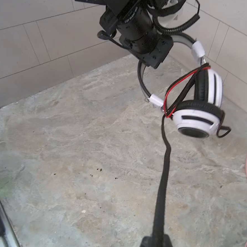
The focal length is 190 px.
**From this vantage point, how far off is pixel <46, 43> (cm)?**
Around 68 centimeters

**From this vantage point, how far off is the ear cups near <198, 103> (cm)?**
Around 35 centimeters

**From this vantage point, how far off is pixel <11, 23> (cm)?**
Around 61 centimeters

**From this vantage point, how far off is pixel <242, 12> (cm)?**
Around 53 centimeters

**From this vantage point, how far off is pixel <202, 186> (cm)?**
Around 46 centimeters

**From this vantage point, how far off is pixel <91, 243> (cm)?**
Around 40 centimeters

